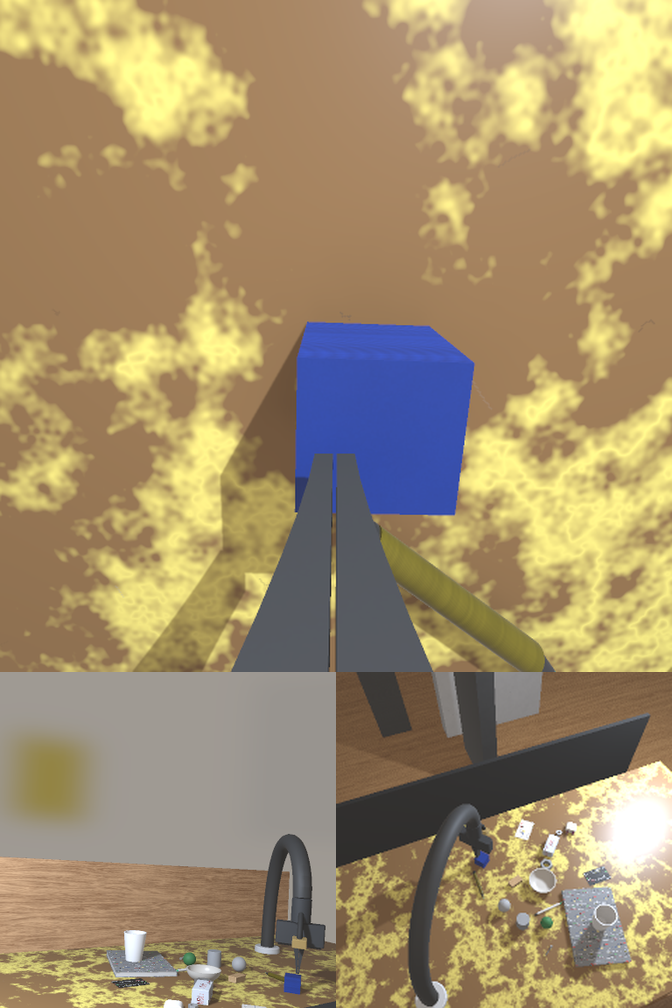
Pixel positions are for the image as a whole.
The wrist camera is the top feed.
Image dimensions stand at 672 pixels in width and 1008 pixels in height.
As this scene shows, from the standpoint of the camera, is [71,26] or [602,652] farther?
[602,652]

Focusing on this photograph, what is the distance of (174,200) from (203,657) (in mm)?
175

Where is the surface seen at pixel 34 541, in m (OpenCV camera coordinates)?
(-0.111, 0.076, 0.139)

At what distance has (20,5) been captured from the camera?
10.0 cm

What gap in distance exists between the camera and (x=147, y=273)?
11.7 centimetres

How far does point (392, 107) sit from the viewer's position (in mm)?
107

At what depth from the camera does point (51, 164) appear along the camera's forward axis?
10.9 centimetres

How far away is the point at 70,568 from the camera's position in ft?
0.466

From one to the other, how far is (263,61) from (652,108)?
11.1 centimetres

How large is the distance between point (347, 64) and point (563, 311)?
9.9 centimetres

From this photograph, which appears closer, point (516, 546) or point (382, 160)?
point (382, 160)

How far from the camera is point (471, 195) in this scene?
113 millimetres

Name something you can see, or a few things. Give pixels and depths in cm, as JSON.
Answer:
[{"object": "marker", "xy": [461, 606], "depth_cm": 13.5}, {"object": "block", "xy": [384, 412], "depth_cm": 8.7}]

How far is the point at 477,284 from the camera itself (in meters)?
0.120

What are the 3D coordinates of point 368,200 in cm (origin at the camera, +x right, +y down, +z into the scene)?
(1.0, -4.0, 11.3)

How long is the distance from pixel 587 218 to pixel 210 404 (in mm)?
133

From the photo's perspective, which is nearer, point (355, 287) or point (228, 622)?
point (355, 287)

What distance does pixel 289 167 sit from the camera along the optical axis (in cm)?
11.1
